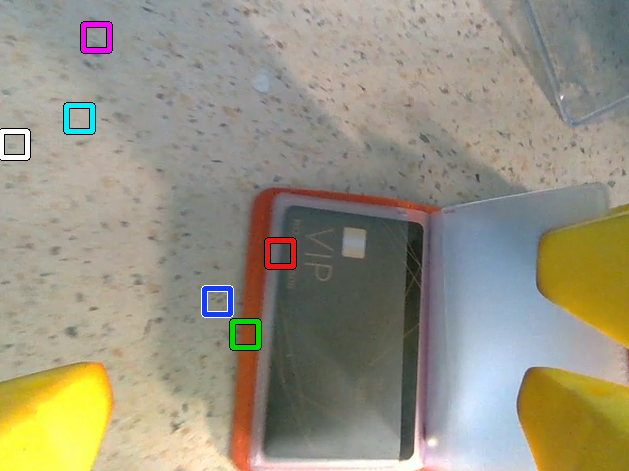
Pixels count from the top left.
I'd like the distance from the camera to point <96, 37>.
15.7 centimeters
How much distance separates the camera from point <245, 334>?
14.7 centimeters
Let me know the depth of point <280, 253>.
14.9 centimeters
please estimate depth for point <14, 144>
14.4 centimeters
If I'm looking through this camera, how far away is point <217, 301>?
15.0 centimeters
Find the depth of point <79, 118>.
15.1 centimeters
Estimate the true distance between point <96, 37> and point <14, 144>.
5.1 centimeters
